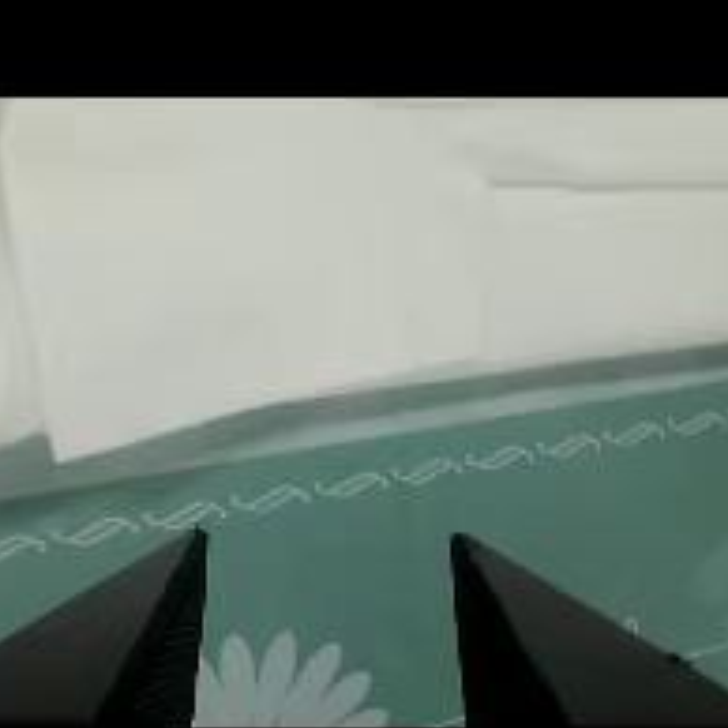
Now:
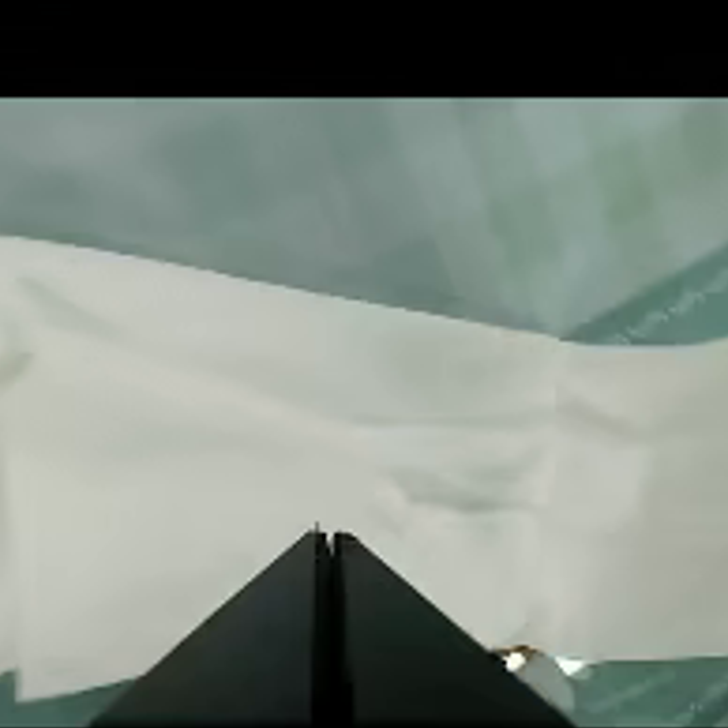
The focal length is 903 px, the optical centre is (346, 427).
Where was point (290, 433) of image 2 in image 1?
[695, 332]
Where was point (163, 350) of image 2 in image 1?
[608, 211]
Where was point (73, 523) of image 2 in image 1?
[487, 350]
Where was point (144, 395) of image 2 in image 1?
[580, 249]
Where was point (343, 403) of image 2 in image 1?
out of view
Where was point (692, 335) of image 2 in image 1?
out of view
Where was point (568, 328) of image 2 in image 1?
out of view
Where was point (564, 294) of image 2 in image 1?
out of view
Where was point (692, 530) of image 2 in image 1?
out of view
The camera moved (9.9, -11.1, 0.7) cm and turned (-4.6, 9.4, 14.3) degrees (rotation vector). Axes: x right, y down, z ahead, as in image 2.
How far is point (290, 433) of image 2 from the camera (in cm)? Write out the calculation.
Same point in image 1: (695, 332)
Lens distortion: small
Without the rotation = (695, 332) rotated by (4.6, -9.4, -14.3) degrees = (497, 201)
Parallax in y = 201 − 433 = -232 px
Pixels from centre = 201 − 427 = -226 px
Depth = (focal length × move down − pixels from centre × move ahead) ÷ parallax = (903 × (-11.1) − (-226) × 0.7) ÷ (-232) = (-10023.3 − (-158.2)) ÷ (-232) = -9865.1 ÷ (-232) = 42.5 cm
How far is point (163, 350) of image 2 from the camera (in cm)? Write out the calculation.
Same point in image 1: (608, 211)
Lens distortion: small
Without the rotation = (608, 211) rotated by (4.6, -9.4, -14.3) degrees = (390, 100)
Parallax in y = 100 − 350 = -250 px
Pixels from centre = 100 − 427 = -327 px
Depth = (focal length × move down − pixels from centre × move ahead) ÷ parallax = (903 × (-11.1) − (-327) × 0.7) ÷ (-250) = (-10023.3 − (-228.9)) ÷ (-250) = -9794.4 ÷ (-250) = 39.2 cm
